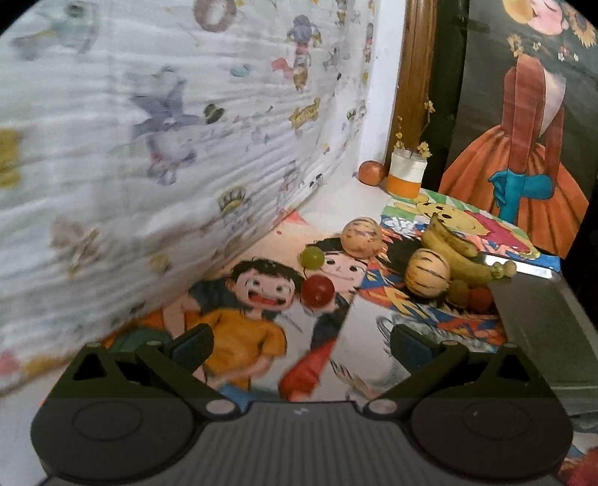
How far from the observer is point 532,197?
673 mm

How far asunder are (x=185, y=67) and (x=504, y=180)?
0.943 metres

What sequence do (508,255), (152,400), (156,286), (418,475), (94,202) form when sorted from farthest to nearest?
(508,255), (156,286), (94,202), (152,400), (418,475)

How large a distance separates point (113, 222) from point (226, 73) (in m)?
0.123

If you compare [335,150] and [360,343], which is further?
[335,150]

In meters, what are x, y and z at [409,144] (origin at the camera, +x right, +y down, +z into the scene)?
(0.268, -0.284, 0.611)

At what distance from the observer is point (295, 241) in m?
0.350

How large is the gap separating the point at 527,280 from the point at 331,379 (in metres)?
0.378

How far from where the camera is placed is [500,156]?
67.4 cm

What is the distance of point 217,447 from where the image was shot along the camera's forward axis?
46 millimetres

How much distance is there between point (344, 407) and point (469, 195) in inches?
37.03

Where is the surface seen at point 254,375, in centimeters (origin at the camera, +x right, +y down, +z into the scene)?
(-3.3, 8.1, 18.1)

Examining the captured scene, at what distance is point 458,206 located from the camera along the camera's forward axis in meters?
0.590

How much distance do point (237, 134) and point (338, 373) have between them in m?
0.194

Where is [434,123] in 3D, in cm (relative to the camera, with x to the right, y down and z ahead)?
(42.1, -42.9, 73.2)

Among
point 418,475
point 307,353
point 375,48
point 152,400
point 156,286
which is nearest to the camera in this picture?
point 418,475

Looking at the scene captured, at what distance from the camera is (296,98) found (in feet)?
0.812

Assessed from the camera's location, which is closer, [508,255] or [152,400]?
[152,400]

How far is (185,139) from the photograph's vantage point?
0.153 m

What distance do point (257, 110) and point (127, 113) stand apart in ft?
0.385

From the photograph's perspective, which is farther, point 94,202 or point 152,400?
point 94,202

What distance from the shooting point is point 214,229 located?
8.23 inches

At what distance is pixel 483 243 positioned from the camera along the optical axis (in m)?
0.409
